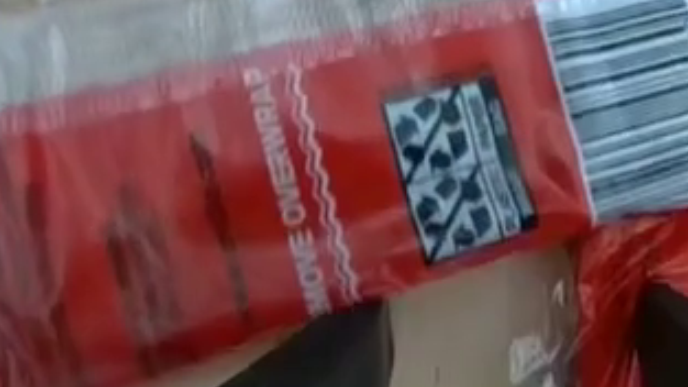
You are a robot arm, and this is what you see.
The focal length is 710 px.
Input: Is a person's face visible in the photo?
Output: No, none is visible.
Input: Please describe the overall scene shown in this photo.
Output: The photo is a somewhat blurry close-up of red packaging with a transparent plastic section along its upper edge. The red area bears white lettering, wavy white lines and a rectangular black-and-white panel, with a set of black stripes on white to its right. Beneath it are a beige surface, dark shapes at the lower edge and more shiny red material at the lower right.
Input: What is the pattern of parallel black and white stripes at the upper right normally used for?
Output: Scanning to identify a product.
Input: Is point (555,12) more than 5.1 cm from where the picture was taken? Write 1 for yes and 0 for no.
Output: 1
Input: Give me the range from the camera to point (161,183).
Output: 9.3 cm.
